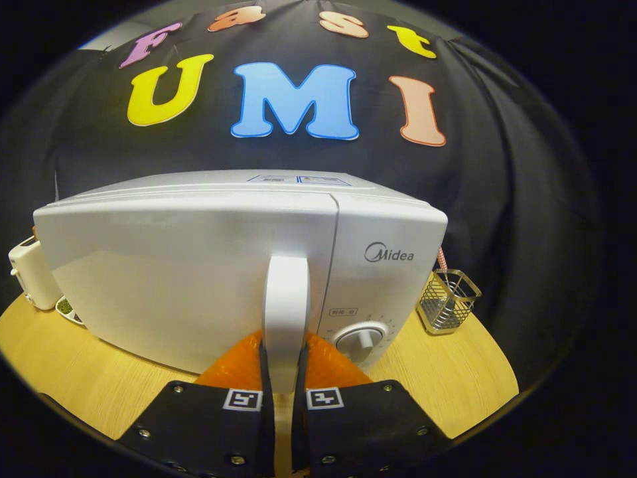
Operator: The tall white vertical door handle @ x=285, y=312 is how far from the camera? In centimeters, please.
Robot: Roughly 9.7 centimeters
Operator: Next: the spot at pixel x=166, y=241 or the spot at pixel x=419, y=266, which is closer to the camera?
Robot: The spot at pixel x=166, y=241
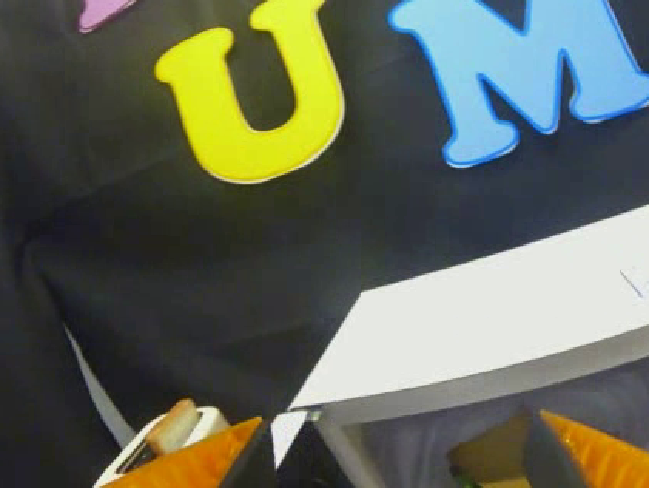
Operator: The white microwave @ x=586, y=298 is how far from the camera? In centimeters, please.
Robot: Roughly 32.7 centimeters
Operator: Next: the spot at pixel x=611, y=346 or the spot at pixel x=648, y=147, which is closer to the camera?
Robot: The spot at pixel x=611, y=346
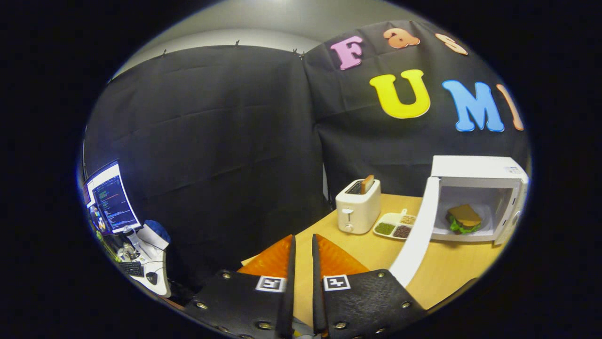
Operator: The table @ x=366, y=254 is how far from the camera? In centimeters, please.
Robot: Roughly 38.3 centimeters
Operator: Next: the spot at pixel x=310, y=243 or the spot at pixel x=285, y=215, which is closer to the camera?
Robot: The spot at pixel x=310, y=243
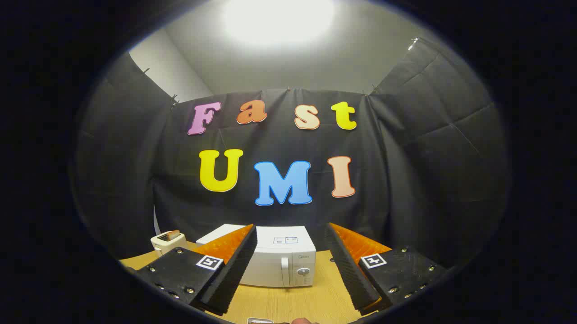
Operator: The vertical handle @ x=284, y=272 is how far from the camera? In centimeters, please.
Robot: Roughly 33.9 centimeters
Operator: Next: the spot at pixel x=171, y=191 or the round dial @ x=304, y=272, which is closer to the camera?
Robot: The round dial @ x=304, y=272
